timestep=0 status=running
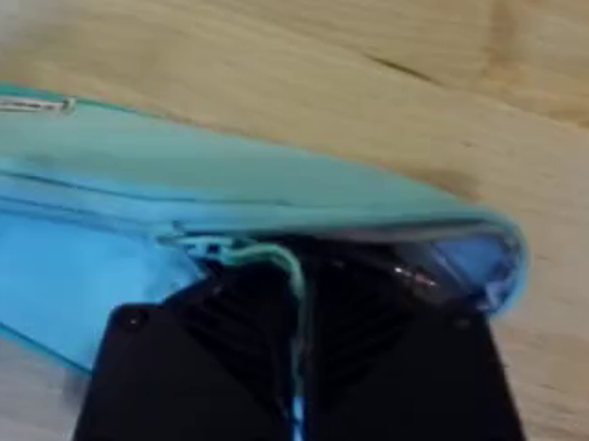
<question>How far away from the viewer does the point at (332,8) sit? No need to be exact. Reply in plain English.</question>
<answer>Along the camera's viewing axis, the point at (332,8) is 284 mm out.</answer>
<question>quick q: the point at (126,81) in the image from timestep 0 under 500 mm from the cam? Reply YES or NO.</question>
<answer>YES.</answer>
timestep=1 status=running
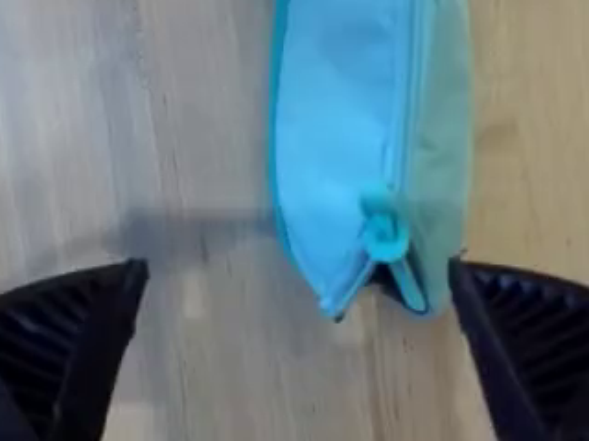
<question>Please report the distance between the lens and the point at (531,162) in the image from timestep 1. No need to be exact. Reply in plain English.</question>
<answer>The estimated depth of the point at (531,162) in the image from timestep 1 from the camera is 348 mm.</answer>
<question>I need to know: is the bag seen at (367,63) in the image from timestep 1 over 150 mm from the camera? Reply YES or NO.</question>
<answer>YES.</answer>
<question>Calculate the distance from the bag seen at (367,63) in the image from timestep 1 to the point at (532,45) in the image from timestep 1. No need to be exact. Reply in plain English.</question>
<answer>The Euclidean distance from the bag seen at (367,63) in the image from timestep 1 to the point at (532,45) in the image from timestep 1 measures 130 mm.</answer>
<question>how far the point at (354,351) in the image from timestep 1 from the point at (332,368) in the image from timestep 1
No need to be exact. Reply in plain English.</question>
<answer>A string stretched from the point at (354,351) in the image from timestep 1 to the point at (332,368) in the image from timestep 1 would measure 14 mm.</answer>
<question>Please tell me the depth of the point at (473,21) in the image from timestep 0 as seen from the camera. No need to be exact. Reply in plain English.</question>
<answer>Relative to the camera, the point at (473,21) in the image from timestep 0 sits at a depth of 295 mm.</answer>
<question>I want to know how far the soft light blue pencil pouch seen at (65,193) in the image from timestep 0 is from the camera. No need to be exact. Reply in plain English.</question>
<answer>Seen from the camera, the soft light blue pencil pouch seen at (65,193) in the image from timestep 0 lies at a depth of 193 mm.</answer>
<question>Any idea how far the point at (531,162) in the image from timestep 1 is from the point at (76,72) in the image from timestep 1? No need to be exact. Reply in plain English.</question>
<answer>Measured in 3D, the distance from the point at (531,162) in the image from timestep 1 to the point at (76,72) in the image from timestep 1 is 233 mm.</answer>
